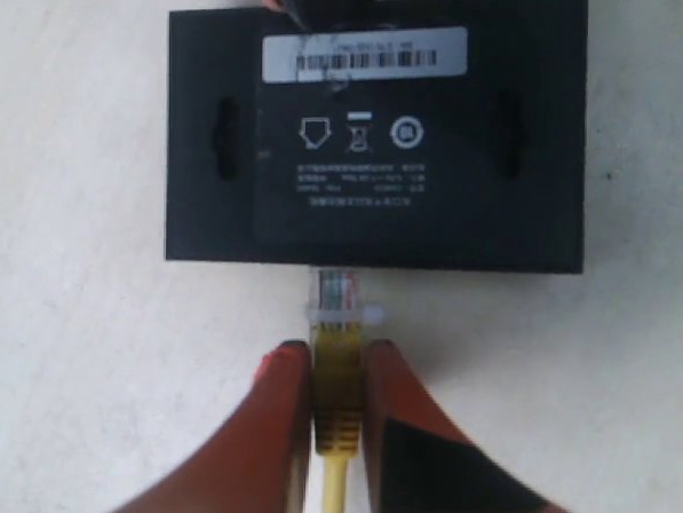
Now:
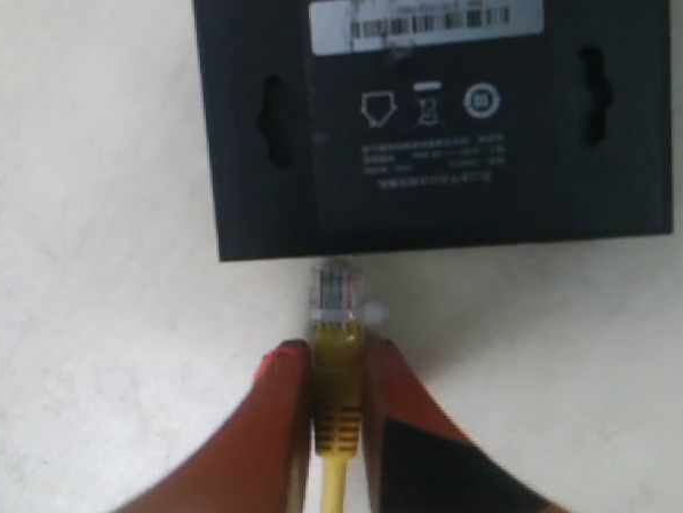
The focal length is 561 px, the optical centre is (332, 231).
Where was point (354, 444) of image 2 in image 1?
moved
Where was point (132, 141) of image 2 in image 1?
[115, 193]
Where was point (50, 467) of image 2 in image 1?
[66, 512]
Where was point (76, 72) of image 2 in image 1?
[64, 142]
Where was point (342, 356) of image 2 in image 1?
moved
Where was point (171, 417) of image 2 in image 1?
[170, 451]
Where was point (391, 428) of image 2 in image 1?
on the gripper
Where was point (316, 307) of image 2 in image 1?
moved
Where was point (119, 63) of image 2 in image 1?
[99, 128]
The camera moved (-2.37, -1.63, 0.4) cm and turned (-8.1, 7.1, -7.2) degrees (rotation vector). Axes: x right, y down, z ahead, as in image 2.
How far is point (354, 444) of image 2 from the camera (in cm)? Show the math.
Match in image 1: it moved, so can't triangulate
Estimated depth ≈ 11.3 cm
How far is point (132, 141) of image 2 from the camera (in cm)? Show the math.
Match in image 1: (115, 193)
Lens distortion: small
With the camera's turn undone = (115, 193) rotated by (8.1, -7.1, 7.2) degrees = (37, 73)
Shift in x = 37 − 132 = -95 px
Pixels from centre = 37 − 332 = -295 px
Depth = (focal length × move right − pixels from centre × move ahead) / shift = (561 × (-2.37) − (-295) × 0.4) / (-95) = (-1329.57 − (-118)) / (-95) = -1211.57 / (-95) = 12.8 cm
